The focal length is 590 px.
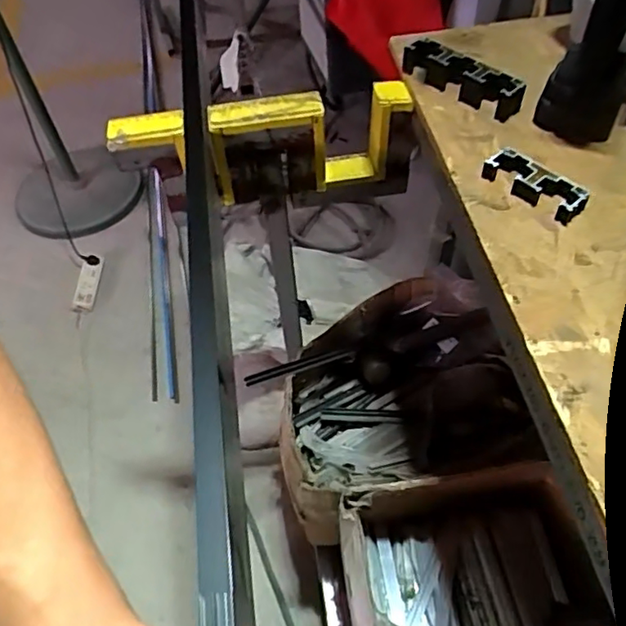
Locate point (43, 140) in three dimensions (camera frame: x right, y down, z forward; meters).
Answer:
(-0.883, -0.566, 1.940)

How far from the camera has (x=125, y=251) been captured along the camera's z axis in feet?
6.131

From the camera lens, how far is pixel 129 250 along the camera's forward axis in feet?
6.155

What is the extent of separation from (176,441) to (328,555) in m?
0.512

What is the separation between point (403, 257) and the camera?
1.734m

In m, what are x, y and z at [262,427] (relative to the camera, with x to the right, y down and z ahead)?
(-0.116, 0.263, 1.364)

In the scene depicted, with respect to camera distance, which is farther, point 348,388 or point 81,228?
point 81,228

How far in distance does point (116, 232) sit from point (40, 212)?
267 millimetres

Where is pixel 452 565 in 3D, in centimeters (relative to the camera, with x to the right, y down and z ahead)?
(20.9, 38.0, 88.9)

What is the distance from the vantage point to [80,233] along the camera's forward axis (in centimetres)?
188.4

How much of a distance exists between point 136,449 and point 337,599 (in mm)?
622

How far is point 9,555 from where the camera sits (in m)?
0.274

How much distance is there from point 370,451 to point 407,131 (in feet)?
1.813

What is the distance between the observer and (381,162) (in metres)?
0.714

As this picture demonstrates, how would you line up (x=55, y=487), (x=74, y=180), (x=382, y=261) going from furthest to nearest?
(x=74, y=180)
(x=382, y=261)
(x=55, y=487)

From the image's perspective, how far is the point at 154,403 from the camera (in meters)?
1.503

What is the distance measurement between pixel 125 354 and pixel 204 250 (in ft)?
3.773

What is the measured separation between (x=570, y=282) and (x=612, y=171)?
154mm

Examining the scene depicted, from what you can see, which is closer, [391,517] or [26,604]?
[26,604]

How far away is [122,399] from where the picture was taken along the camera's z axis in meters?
1.513

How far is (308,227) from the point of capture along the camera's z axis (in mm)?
1774

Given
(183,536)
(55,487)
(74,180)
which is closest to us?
(55,487)

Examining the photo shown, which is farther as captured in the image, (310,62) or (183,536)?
(310,62)
